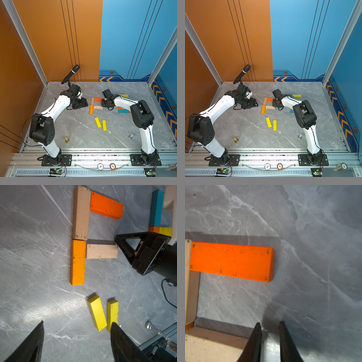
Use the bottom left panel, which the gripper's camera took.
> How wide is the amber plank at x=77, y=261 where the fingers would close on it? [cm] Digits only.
3.1
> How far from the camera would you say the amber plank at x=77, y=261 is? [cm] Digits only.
20.4
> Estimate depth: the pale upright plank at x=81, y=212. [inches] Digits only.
7.5
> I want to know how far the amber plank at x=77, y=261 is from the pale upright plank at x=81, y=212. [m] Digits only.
0.088
